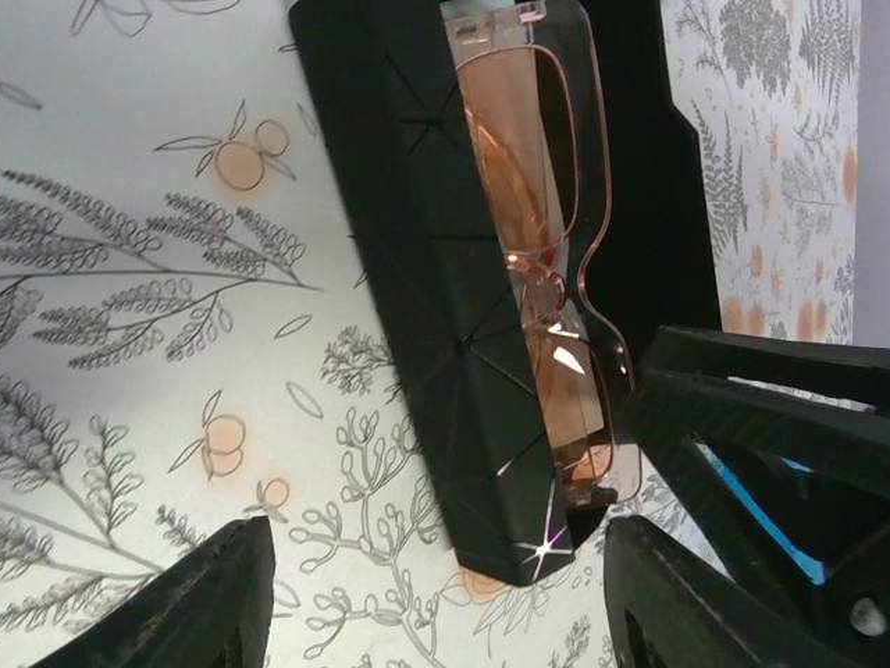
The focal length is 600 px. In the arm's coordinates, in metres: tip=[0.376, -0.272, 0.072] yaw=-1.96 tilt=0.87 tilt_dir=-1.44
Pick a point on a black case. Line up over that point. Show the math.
Black case: at (433, 277)
Spot straight below the gripper: (247, 474)
Offset right in the image ≈ 0.037 m
Offset up in the image ≈ 0.045 m
Image right, in the arm's axes = (cos(yaw), sin(yaw)) = (cos(-1.96), sin(-1.96)) = (-0.379, -0.925)
Image up, in the arm's axes = (-sin(yaw), cos(yaw)) = (0.925, -0.379)
Move = offset right × image right + offset up × image up = 0.037 × (-0.379, -0.925) + 0.045 × (0.925, -0.379) = (0.028, -0.051) m
New position = tip + move = (0.376, -0.272) + (0.028, -0.051) = (0.404, -0.323) m
Distance to move = √(0.028² + (-0.051)²) = 0.058 m
Lined up before the move (within 0.02 m)? 0.058 ≥ 0.02, so no
